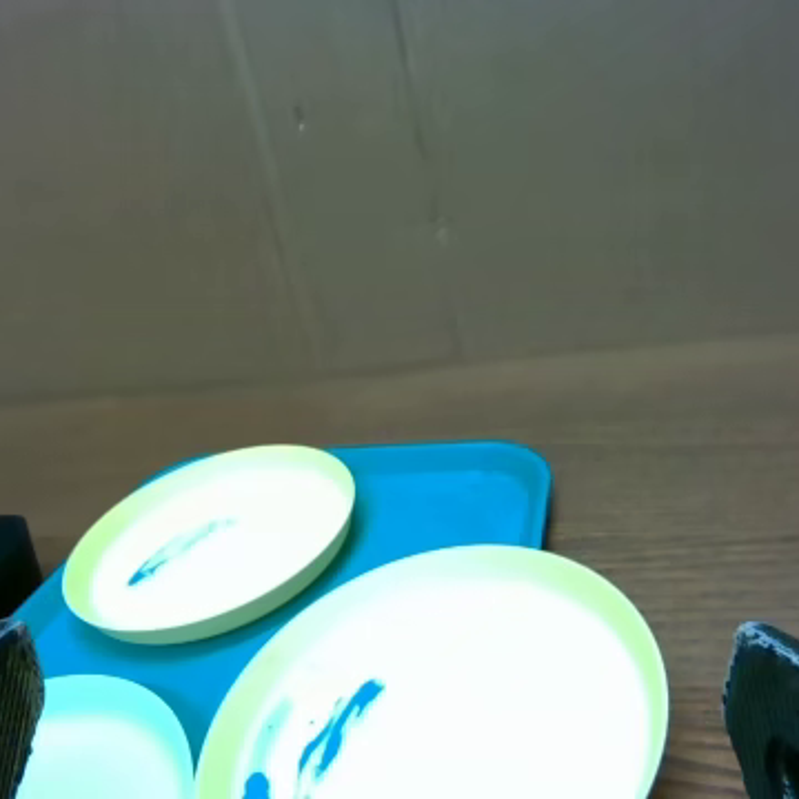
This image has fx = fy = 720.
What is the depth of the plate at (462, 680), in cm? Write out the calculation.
Real size: about 17.7 cm
Edges: (245, 672), (662, 672)
Size in the image = 662 - 245 = 417 px
Depth = focal length * real size / size in the image = 720 * 17.7 / 417 = 30.6 cm
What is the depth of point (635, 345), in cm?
59.5
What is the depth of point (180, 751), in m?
0.30
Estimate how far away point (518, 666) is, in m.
0.30
